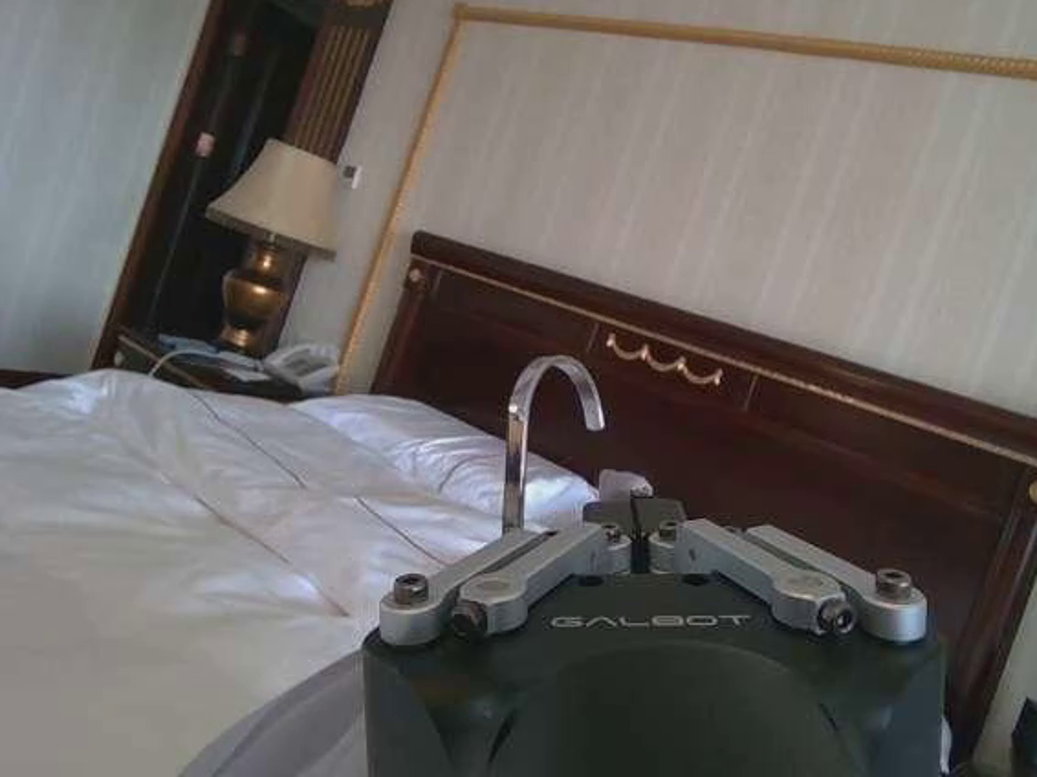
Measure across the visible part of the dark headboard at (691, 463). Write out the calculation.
True size: about 190.6 cm
Edges: (388, 341), (1027, 599)
Size in the image = sqrt((1027 - 388)^2 + (599 - 341)^2) = 689 px
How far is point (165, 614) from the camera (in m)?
0.817
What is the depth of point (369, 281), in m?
2.575
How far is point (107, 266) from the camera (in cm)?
332.8
